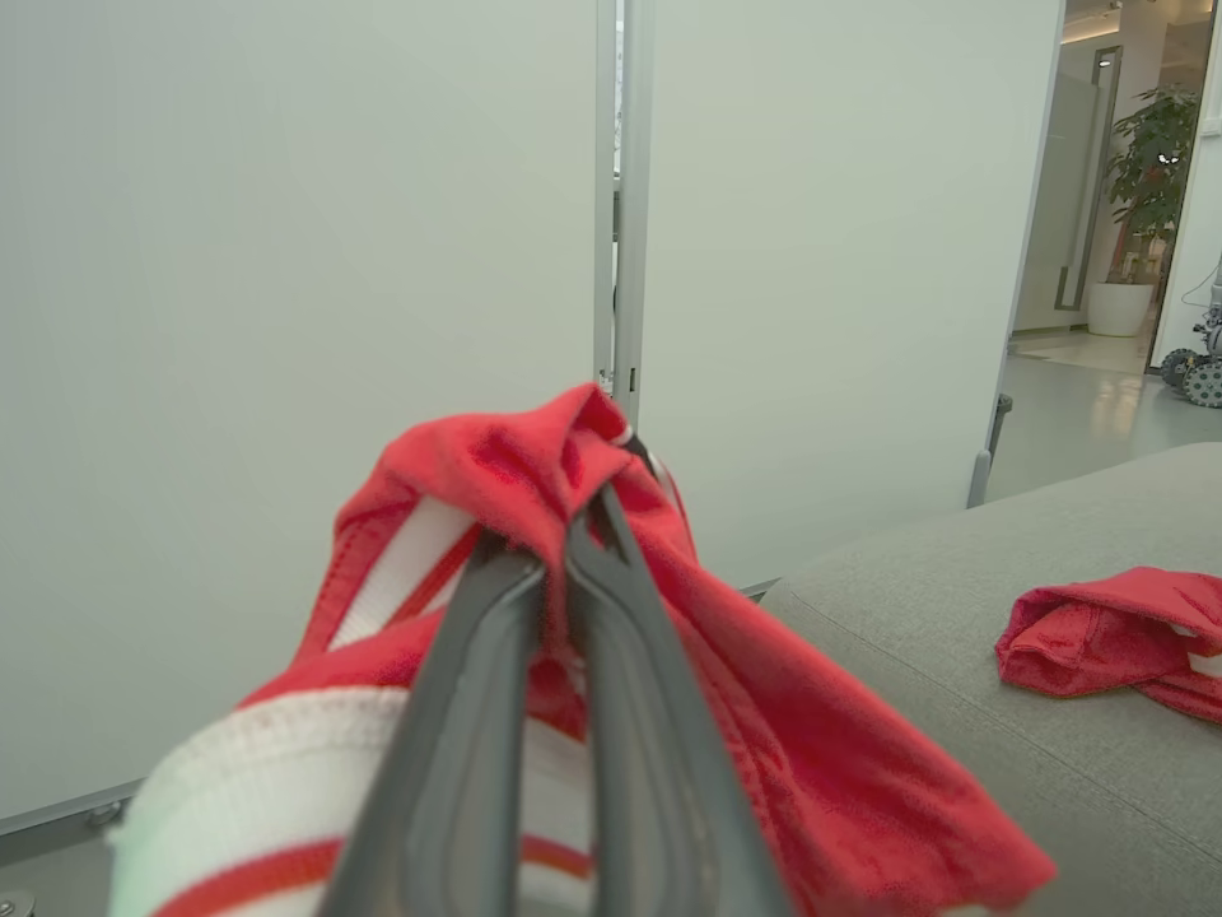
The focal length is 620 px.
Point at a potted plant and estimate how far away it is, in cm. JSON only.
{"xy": [1155, 131], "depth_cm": 354.3}
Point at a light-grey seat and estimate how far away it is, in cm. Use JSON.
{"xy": [1183, 813], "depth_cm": 35.3}
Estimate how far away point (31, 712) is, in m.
0.631
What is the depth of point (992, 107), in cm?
112.0
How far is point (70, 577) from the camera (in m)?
0.620
